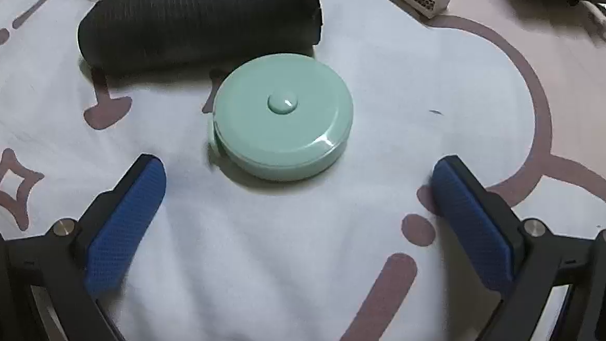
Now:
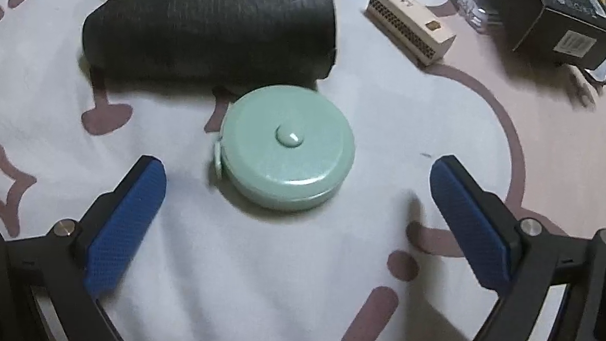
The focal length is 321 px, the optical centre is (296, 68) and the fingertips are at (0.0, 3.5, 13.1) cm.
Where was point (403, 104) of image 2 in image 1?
[406, 60]
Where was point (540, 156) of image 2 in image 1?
[565, 99]
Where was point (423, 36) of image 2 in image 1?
out of view
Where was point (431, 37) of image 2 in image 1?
out of view
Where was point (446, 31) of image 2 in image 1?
out of view
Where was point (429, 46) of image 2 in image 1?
out of view
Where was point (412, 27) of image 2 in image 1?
out of view
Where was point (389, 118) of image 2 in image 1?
[393, 76]
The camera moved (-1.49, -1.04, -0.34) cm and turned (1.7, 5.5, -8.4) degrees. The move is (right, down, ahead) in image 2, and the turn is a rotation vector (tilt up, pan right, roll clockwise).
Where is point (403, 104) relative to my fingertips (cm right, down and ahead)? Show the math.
Same point in image 1: (406, 60)
Lens distortion: small
Corrected for the turn = (406, 60) rotated by (-1.7, -5.5, 8.4) degrees = (372, 83)
Shift in x = 372 - 403 = -31 px
Pixels from centre = 372 - 296 = 76 px
Depth = (focal length * move right - pixels from centre * move ahead) / shift = (321 * (-1.49) - 76 * (-0.34)) / (-31) = (-478.29 - (-25.84)) / (-31) = -452.45 / (-31) = 14.6 cm
Right of the camera ≈ 5.1 cm
Down from the camera ≈ 1.7 cm
From the fingertips = (right, down, depth) - fingertips = (5.1, 1.7, 14.6) - (0.0, 3.5, 13.1) = (5.1, -1.8, 1.5) cm
Is that point where the fingertips would close? no
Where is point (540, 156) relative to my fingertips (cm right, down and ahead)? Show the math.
Same point in image 1: (565, 99)
Lens distortion: noticeable, but triangulation still works here
Corrected for the turn = (565, 99) rotated by (-1.7, -5.5, 8.4) degrees = (510, 140)
Shift in x = 510 - 540 = -30 px
Pixels from centre = 510 - 296 = 214 px
Depth = (focal length * move right - pixels from centre * move ahead) / shift = (321 * (-1.49) - 214 * (-0.34)) / (-30) = (-478.29 - (-72.76)) / (-30) = -405.53 / (-30) = 13.5 cm
Right of the camera ≈ 13.5 cm
Down from the camera ≈ 4.9 cm
From the fingertips = (right, down, depth) - fingertips = (13.5, 4.9, 13.5) - (0.0, 3.5, 13.1) = (13.5, 1.4, 0.4) cm
Is that point where the fingertips would close? no
